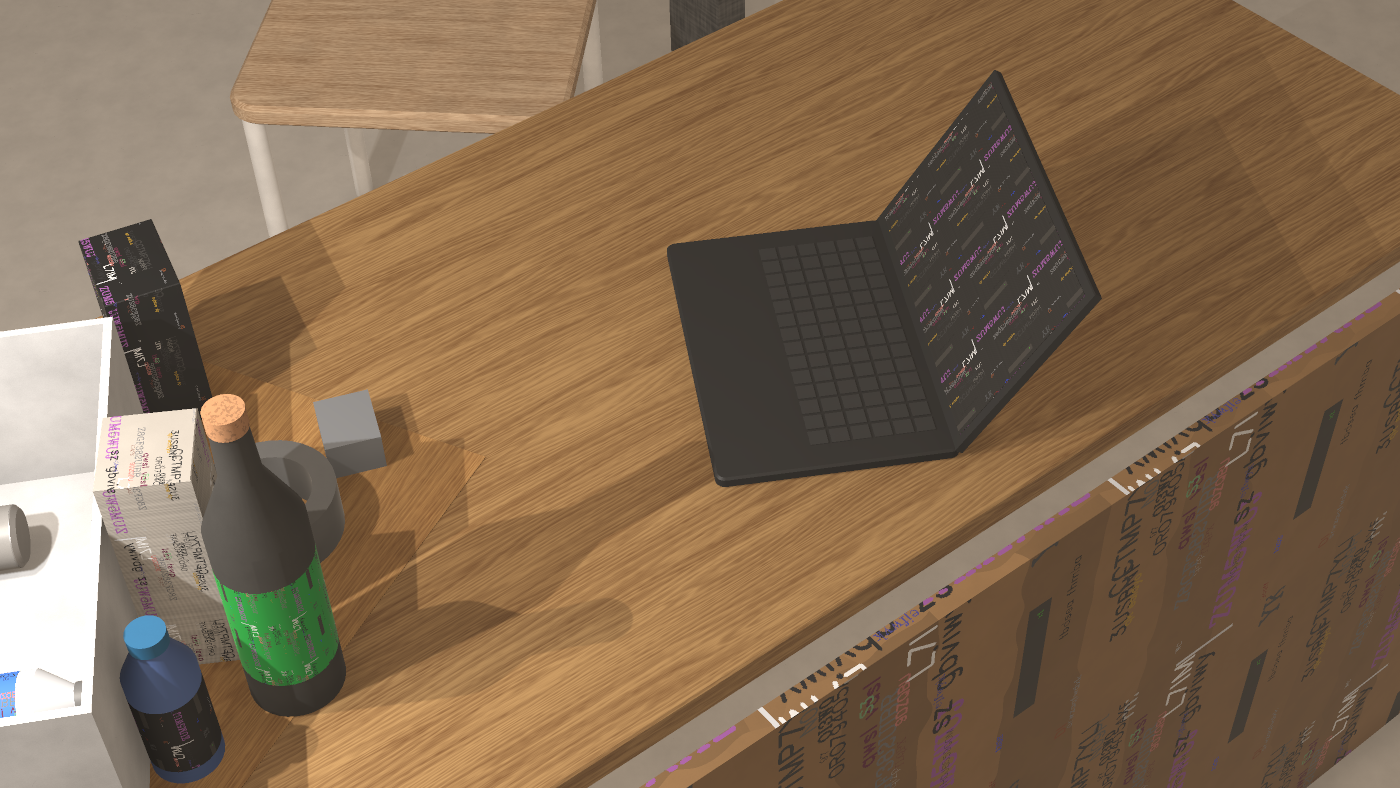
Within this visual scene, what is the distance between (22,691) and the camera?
57.05 inches

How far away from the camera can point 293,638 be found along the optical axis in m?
1.44

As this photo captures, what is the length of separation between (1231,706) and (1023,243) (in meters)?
0.56

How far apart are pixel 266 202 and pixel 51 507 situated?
3.236ft

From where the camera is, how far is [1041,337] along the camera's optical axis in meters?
1.61

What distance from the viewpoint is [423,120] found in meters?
2.45

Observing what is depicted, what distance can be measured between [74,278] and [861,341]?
160.6cm

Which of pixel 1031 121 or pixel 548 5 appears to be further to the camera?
pixel 548 5

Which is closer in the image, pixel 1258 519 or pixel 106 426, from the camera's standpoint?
pixel 106 426

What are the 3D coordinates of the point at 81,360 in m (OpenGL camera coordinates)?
(-0.510, 0.028, -1.597)

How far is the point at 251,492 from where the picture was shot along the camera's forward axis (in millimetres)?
1353

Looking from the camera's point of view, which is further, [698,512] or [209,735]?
[698,512]

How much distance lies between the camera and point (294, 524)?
138.3cm

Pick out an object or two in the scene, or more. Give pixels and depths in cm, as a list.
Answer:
- block [350, 433]: 166.6 cm

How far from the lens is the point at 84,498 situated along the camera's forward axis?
5.463 ft

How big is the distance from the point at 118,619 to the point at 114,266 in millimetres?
352

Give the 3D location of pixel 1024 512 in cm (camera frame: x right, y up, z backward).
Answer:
(42.9, -15.7, -256.0)

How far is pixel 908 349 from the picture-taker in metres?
1.76
